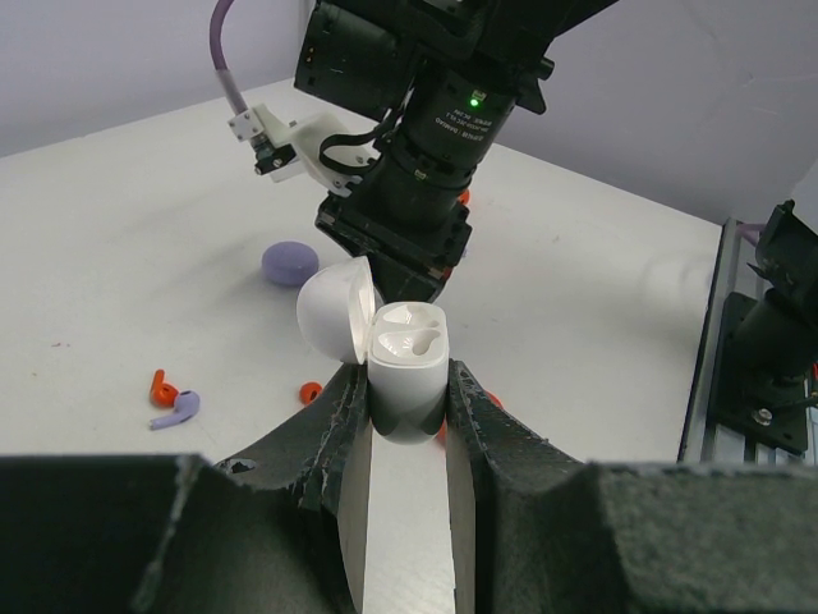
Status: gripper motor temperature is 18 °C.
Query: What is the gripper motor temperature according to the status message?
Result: The gripper motor temperature is 18 °C.
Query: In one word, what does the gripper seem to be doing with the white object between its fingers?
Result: Holding
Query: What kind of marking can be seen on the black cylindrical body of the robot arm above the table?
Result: It has small, light-coloured printed lettering on it.
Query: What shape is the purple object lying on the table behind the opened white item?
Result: It is a rounded, puck-like shape.
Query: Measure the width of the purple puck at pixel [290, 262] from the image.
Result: Around 4.9 centimeters.
